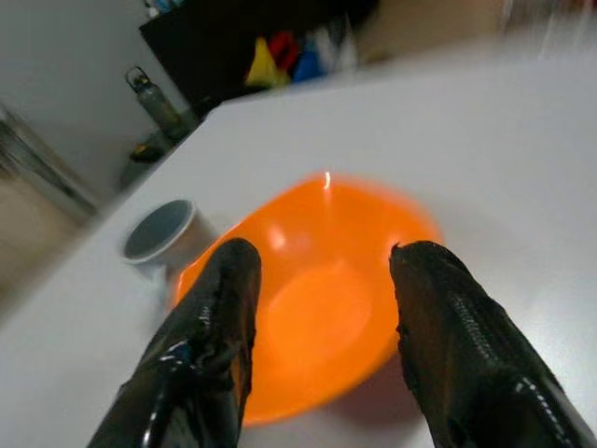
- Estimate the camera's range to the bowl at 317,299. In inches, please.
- 12 inches
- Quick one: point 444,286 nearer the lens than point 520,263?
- yep
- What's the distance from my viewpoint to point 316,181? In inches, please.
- 13 inches
